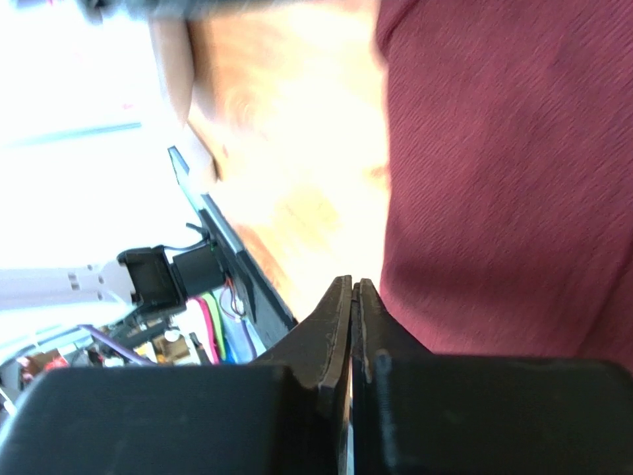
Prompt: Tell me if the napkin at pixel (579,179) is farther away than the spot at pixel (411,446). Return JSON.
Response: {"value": true}

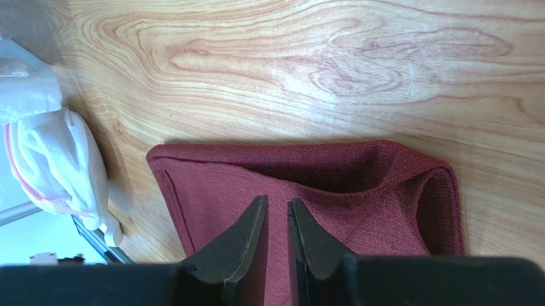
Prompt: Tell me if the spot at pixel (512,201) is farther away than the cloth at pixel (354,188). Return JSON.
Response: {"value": false}

